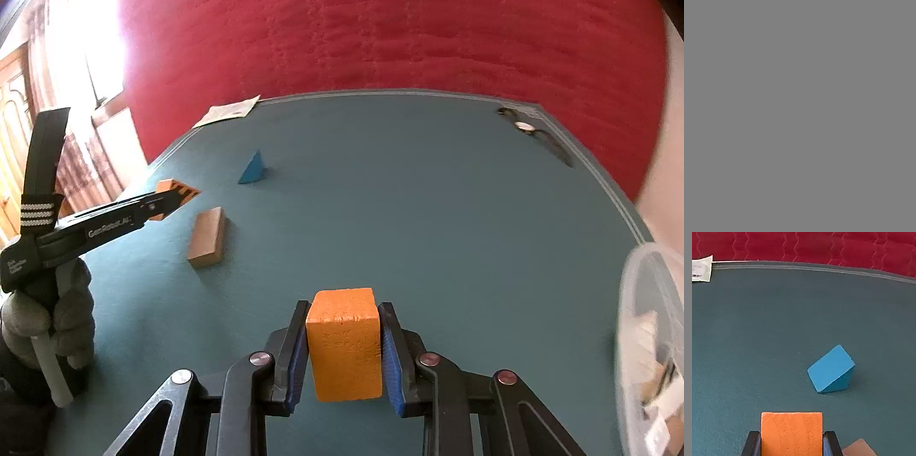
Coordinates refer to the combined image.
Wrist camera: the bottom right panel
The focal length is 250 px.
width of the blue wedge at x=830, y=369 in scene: 3.9 cm
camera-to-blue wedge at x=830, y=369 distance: 20.6 cm
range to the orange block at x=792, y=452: 11.4 cm
